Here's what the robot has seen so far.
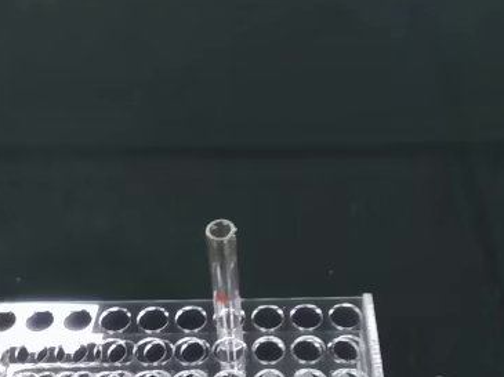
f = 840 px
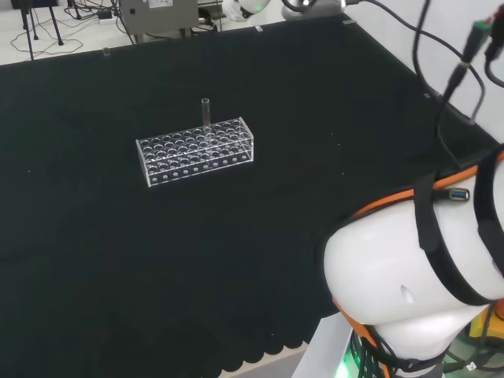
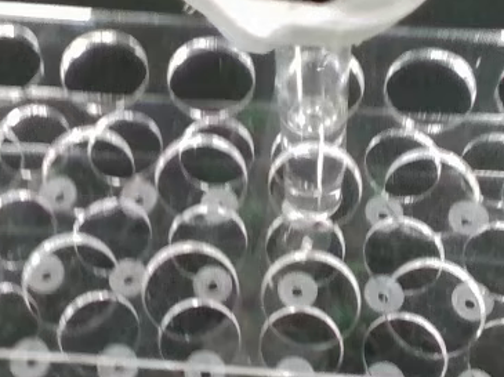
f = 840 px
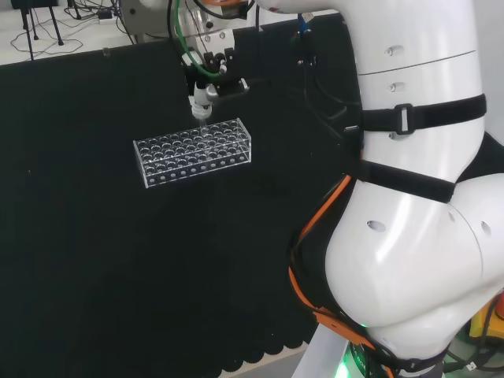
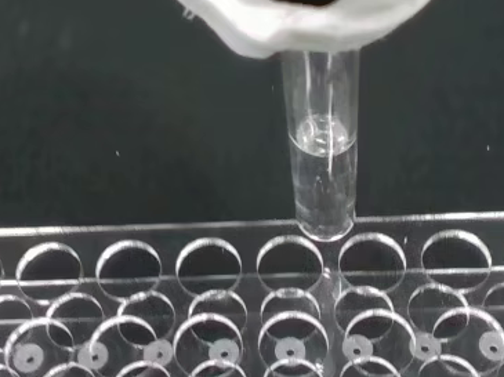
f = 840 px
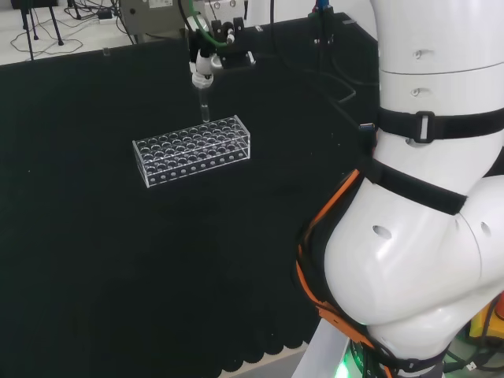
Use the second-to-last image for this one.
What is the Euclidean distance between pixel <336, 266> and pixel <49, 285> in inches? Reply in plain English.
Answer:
From pixel <336, 266> to pixel <49, 285> it is 4.3 in.
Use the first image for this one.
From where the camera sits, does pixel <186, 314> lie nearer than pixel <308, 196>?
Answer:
yes
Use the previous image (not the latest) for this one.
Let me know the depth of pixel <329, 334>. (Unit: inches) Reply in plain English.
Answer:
Seen from the camera, pixel <329, 334> lies at a depth of 12.0 in.
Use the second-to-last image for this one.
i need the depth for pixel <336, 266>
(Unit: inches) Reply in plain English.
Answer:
The camera is separated from pixel <336, 266> by 12.7 in.
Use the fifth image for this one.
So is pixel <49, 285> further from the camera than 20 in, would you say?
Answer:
no
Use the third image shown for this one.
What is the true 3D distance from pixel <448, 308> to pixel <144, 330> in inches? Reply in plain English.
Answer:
The segment joining pixel <448, 308> and pixel <144, 330> has a length of 3.4 in.
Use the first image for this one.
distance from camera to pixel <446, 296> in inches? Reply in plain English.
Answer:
Pixel <446, 296> is at a depth of 24.6 in.
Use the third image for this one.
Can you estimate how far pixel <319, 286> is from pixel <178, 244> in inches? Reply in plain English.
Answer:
Going straight from pixel <178, 244> to pixel <319, 286> covers 1.7 in.
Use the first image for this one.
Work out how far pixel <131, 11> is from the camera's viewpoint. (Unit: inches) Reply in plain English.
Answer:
The distance from the camera to pixel <131, 11> is 36.7 in.
